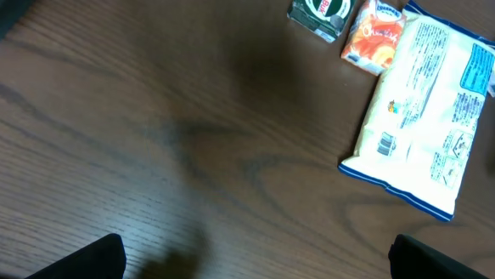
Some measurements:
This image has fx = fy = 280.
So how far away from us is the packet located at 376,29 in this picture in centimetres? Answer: Approx. 30.0 cm.
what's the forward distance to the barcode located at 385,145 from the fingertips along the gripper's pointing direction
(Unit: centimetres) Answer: Approx. 19.8 cm.
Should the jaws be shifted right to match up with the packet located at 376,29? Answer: Yes.
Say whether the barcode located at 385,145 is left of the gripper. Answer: No.
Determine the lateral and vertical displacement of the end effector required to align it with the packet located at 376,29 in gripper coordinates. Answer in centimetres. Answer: Right by 13.4 cm, then up by 6.3 cm.
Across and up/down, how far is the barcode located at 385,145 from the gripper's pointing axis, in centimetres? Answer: Right by 14.1 cm, then down by 5.0 cm.
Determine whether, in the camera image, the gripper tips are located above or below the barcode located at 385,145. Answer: Below.
